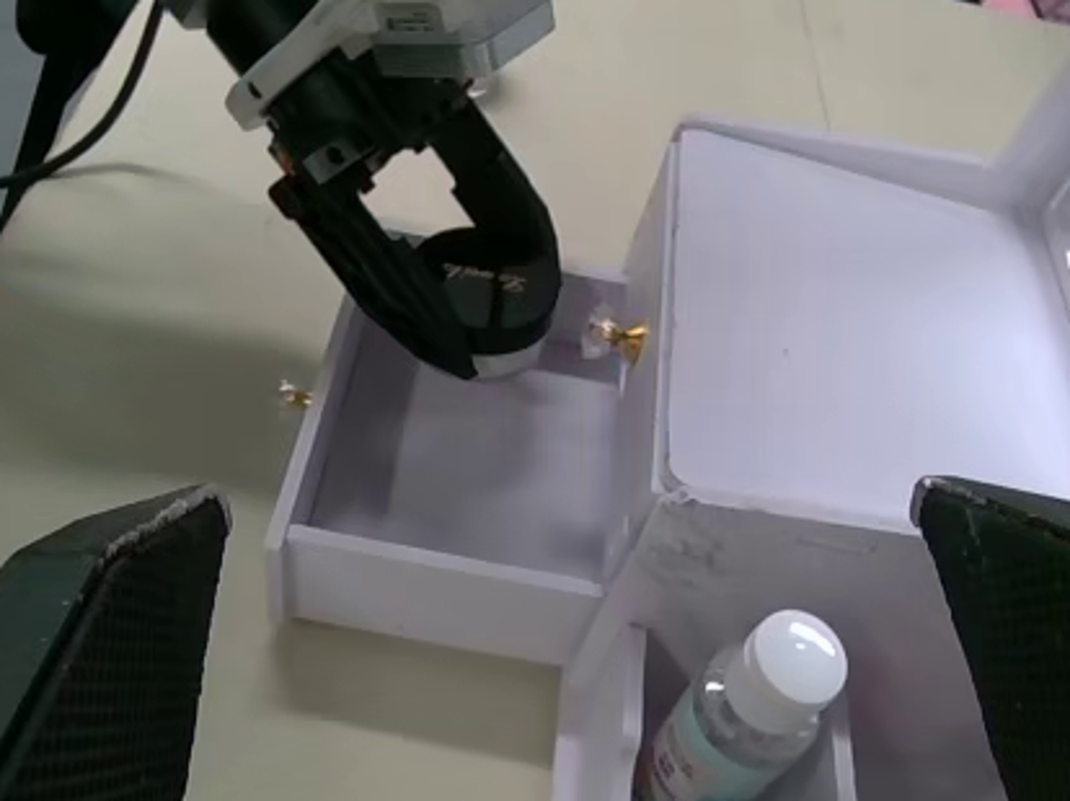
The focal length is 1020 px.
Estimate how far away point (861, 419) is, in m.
0.26
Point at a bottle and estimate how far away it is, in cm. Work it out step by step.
Pixel: (748, 717)
Edges: (693, 686), (780, 774)
Size in pixels = sqrt((780 - 693)^2 + (774 - 686)^2) = 124 px
Actual size ≈ 2.7 cm
Depth = focal length * actual size / size in pixels = 1020 * 2.7 / 124 = 22.2 cm
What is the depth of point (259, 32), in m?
0.29
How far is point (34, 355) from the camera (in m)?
0.37
